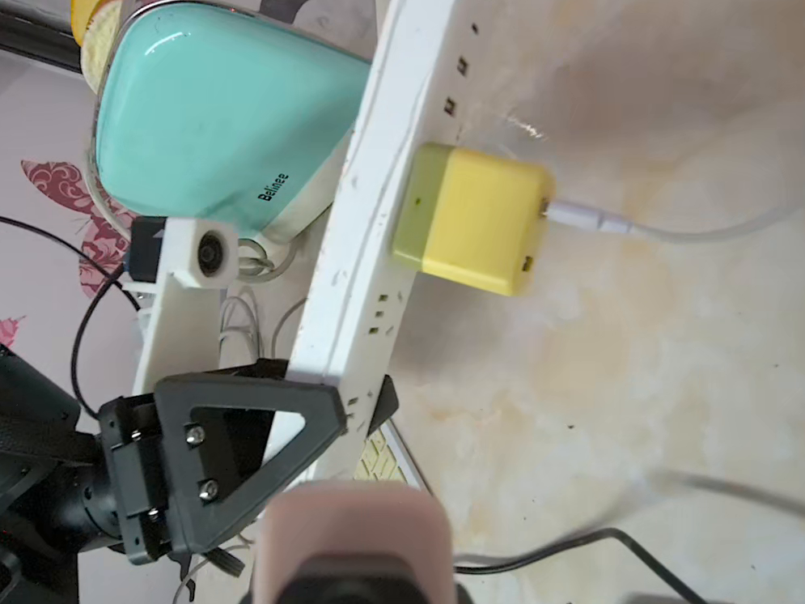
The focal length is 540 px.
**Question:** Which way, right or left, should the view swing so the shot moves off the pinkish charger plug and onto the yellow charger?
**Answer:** right

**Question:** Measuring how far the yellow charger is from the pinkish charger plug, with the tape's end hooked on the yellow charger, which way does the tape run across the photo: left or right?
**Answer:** left

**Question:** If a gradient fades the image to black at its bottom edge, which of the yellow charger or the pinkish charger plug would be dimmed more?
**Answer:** the pinkish charger plug

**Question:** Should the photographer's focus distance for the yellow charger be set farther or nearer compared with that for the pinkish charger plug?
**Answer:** farther

